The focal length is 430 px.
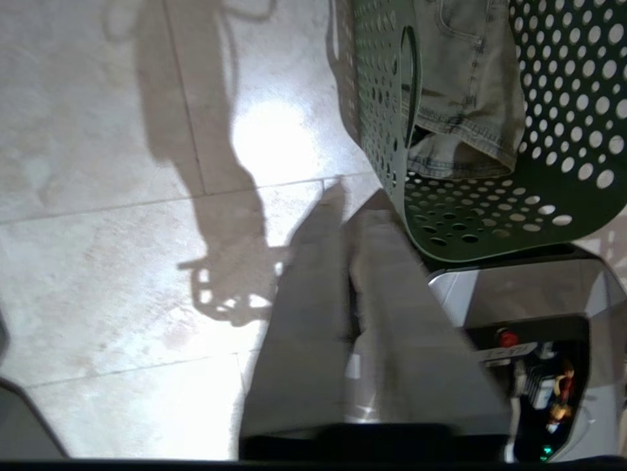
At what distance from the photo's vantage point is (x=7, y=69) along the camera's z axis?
0.621 meters

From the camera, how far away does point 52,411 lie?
2.836 ft

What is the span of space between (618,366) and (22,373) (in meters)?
1.077

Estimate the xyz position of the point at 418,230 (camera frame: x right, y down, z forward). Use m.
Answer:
(0.127, -0.006, 0.514)

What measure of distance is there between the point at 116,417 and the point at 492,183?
2.871 ft

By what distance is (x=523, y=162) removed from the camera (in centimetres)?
61.4

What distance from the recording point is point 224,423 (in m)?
0.945

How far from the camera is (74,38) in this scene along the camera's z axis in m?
0.617

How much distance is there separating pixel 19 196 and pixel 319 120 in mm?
517

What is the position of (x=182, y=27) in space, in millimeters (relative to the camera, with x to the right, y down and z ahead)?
(-197, -312, 631)

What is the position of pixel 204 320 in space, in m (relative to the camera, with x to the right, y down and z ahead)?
(-0.218, 0.168, 0.834)

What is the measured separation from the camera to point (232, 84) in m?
0.672

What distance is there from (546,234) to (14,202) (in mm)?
800

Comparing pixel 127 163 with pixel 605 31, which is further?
pixel 127 163

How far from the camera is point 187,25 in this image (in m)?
0.631

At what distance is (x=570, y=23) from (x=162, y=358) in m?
0.867

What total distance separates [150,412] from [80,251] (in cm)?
39.3

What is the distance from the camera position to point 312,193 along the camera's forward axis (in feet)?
2.500

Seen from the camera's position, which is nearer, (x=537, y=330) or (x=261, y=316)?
(x=537, y=330)

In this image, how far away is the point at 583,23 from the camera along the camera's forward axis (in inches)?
18.94
